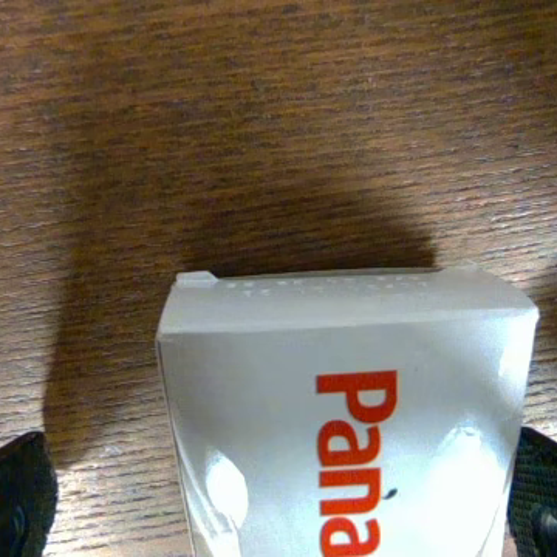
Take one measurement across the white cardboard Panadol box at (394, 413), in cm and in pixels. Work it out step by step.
Actual size ≈ 4.8 cm
Edge pixels: (170, 413), (520, 413)
Size in the image = 520 - 170 = 350 px
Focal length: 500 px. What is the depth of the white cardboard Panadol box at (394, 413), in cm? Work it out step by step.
Distance from the camera = focal length × actual size / size in the image = 500 × 4.8 / 350 = 6.9 cm
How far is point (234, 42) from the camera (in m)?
0.077
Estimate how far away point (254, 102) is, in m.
0.080
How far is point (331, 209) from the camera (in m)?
0.086
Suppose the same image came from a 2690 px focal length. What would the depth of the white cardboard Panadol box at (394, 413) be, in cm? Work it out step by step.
Distance from the camera = focal length × actual size / size in the image = 2690 × 4.8 / 350 = 36.9 cm
